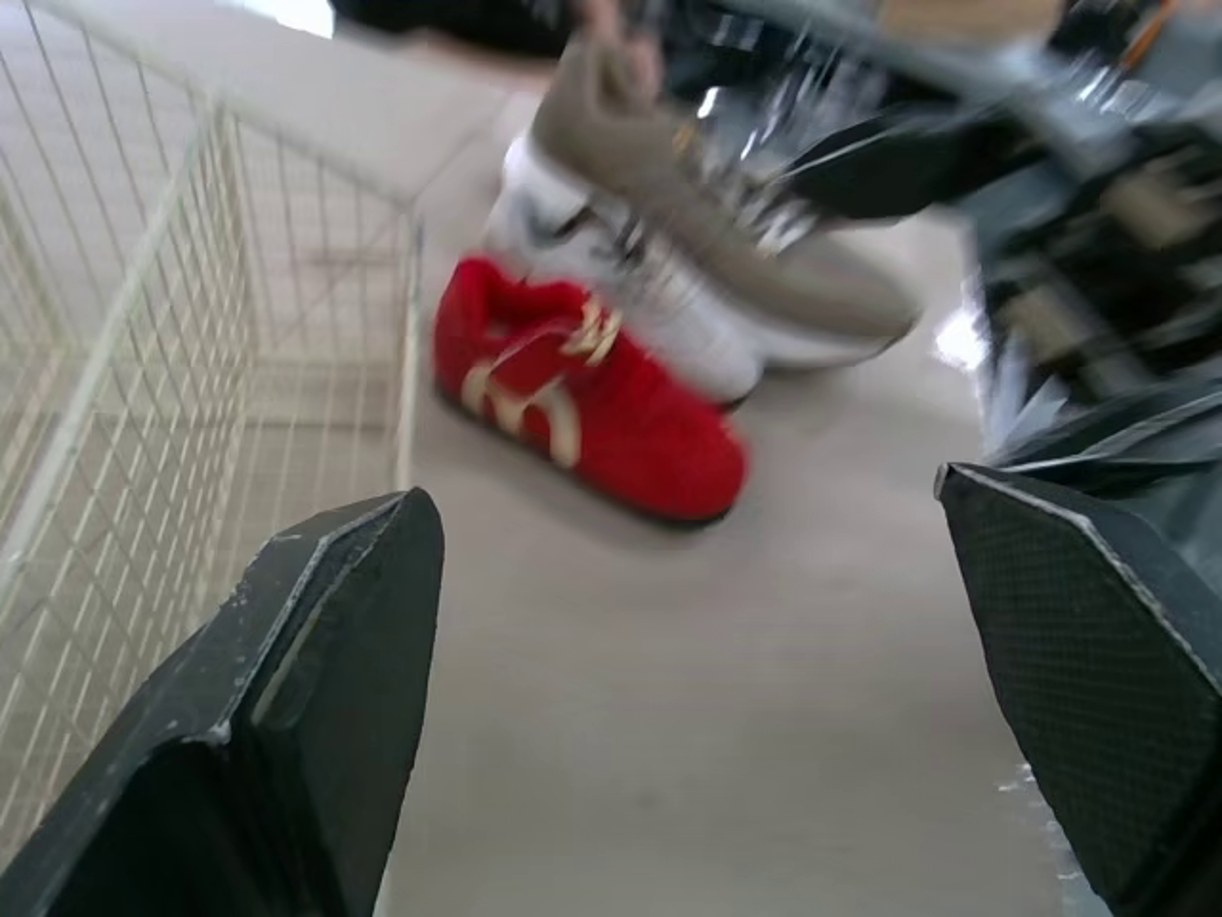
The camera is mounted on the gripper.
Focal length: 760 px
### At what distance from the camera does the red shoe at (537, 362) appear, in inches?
13.3 inches, roughly.

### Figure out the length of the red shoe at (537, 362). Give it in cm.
Maybe 16.2 centimeters.

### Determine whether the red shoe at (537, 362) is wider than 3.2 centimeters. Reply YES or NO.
YES

